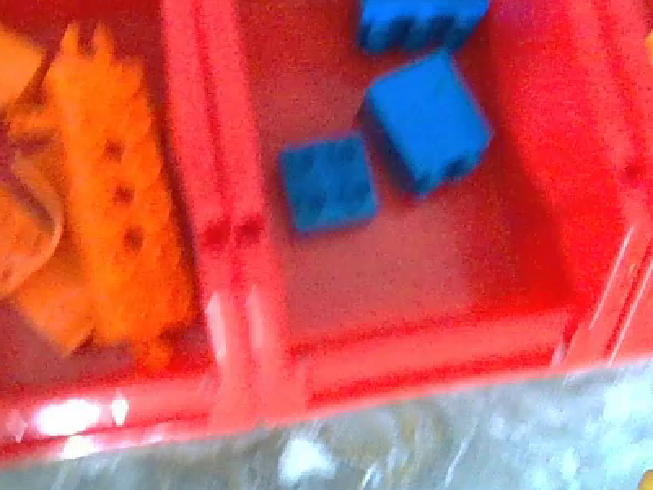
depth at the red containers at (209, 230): 175 millimeters
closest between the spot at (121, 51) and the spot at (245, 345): the spot at (245, 345)
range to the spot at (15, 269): 226 millimeters
